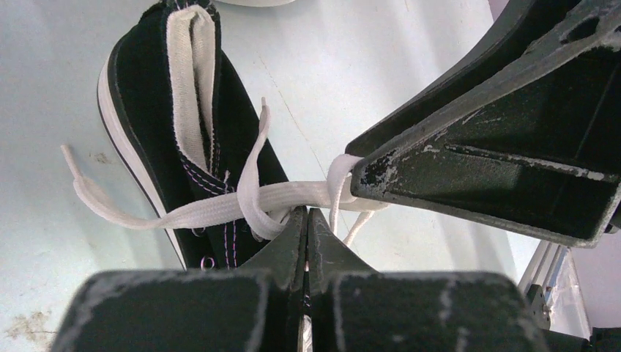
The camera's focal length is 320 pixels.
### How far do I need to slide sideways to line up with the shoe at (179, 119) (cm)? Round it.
left: 5

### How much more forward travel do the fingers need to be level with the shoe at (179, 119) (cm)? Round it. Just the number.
1

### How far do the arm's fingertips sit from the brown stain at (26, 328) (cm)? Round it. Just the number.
12

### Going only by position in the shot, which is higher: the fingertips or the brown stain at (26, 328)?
the fingertips

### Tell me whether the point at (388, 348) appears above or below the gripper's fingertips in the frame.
below

